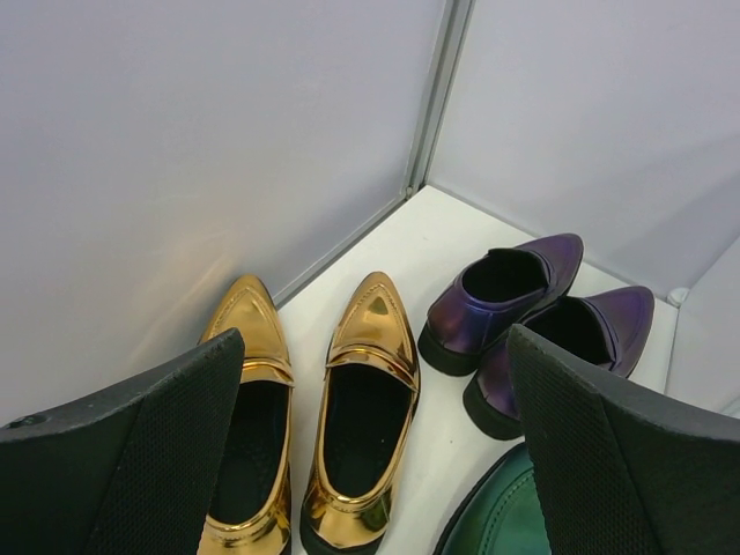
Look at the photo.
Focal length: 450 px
Which is farther from the fingertips of the gripper in this image, the purple shoe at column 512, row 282 or the glossy green loafer at column 500, row 520? Format: JSON -> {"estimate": "purple shoe"}
Left or right: which way does the gold loafer at column 371, row 380 travel to reach the purple shoe in this shot? Format: JSON -> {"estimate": "right"}
In the picture, does the path from the gold loafer at column 371, row 380 to the glossy green loafer at column 500, row 520 go down or up? Format: JSON -> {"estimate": "down"}
